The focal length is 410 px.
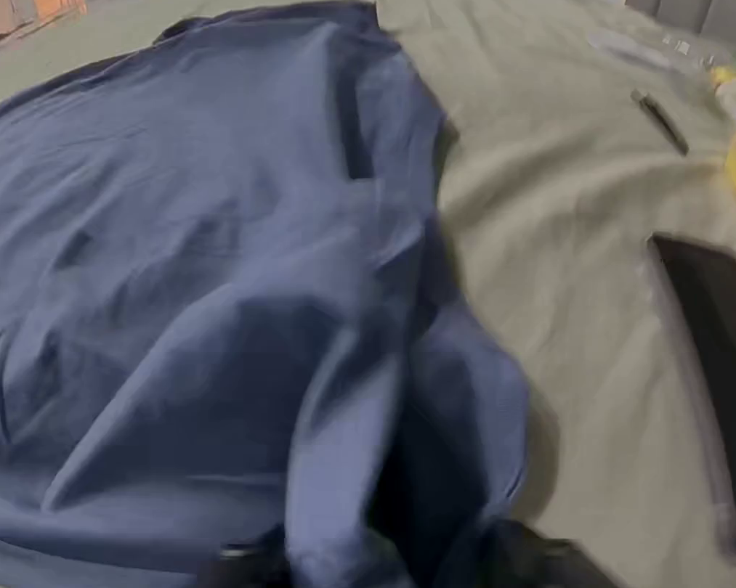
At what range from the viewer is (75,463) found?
0.112 meters

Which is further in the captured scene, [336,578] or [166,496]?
[166,496]

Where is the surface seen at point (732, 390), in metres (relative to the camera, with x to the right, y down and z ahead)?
(0.151, 0.035, 0.123)

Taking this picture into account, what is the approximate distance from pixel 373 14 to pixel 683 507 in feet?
1.419

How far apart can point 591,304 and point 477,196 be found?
77 millimetres

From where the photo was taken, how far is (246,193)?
0.197 m

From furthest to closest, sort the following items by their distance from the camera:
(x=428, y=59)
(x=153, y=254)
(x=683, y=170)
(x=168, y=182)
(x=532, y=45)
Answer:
(x=532, y=45), (x=428, y=59), (x=683, y=170), (x=168, y=182), (x=153, y=254)

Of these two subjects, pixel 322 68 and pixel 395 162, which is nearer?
pixel 395 162

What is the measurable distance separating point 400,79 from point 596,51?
0.950 ft

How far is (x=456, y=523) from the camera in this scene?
0.107 meters

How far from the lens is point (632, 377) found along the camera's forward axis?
0.443 feet

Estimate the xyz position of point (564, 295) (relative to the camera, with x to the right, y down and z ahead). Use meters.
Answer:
(0.082, -0.001, 0.160)

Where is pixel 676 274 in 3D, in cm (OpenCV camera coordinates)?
(14.7, -1.4, 16.2)

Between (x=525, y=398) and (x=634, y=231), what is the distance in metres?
0.129

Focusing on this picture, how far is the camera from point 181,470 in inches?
4.68

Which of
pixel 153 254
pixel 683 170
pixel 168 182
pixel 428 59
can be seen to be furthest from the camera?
pixel 428 59

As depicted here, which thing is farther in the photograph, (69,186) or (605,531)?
(69,186)

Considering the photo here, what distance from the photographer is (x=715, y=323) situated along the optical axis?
0.473 feet

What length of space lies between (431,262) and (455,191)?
52 millimetres

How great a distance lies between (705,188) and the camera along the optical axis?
0.735ft

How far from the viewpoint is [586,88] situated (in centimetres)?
30.4

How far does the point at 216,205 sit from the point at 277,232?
0.138ft

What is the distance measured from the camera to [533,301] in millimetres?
158
